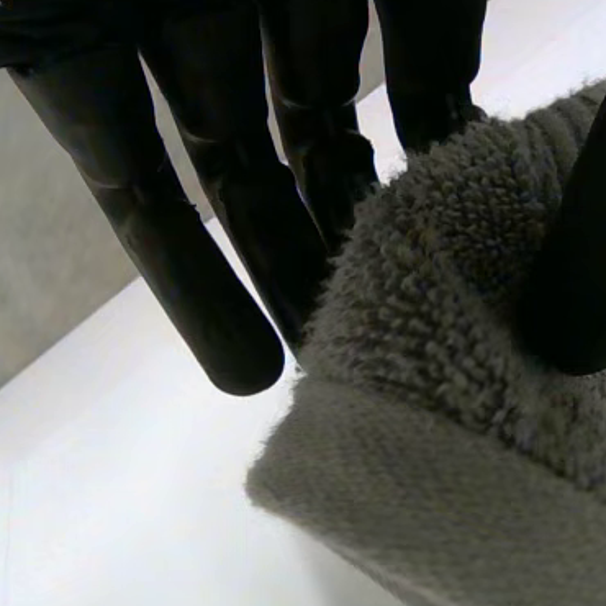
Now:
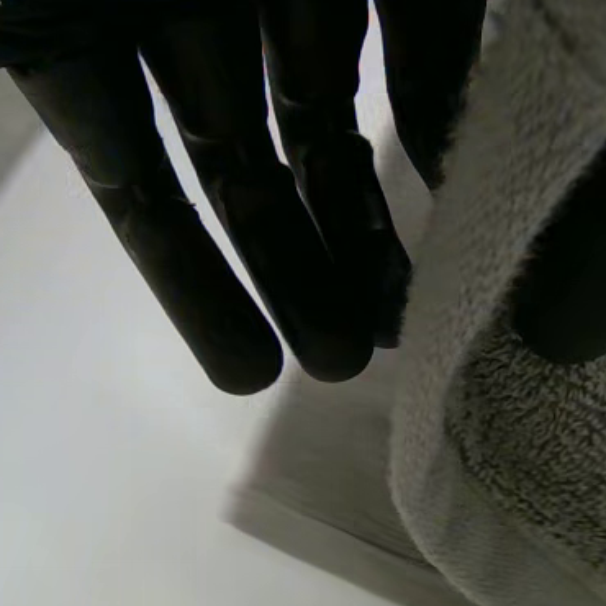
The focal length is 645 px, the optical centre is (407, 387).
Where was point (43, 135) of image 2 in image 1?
hidden
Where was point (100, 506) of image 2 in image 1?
[198, 561]
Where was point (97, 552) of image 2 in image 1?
out of view
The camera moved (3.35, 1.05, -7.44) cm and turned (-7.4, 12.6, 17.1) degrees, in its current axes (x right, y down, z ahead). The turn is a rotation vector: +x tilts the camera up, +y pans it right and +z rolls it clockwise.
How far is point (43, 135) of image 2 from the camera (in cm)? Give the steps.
Match in image 1: hidden, so can't triangulate
Depth by eye ≈ 59.2 cm
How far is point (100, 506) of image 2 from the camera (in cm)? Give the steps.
Match in image 1: (198, 561)
Lens distortion: small
Without the rotation = (198, 561) rotated by (7.4, -12.6, -17.1) degrees = (93, 565)
Shift in y = 565 - 506 = 59 px
Pixels from centre = 565 - 387 = 178 px
Depth = (focal length * move down - pixels from centre * move ahead) / shift = (645 * 1.05 - 178 * (-7.44)) / 59 = (677.25 - (-1324.32)) / 59 = 2001.57 / 59 = 33.9 cm
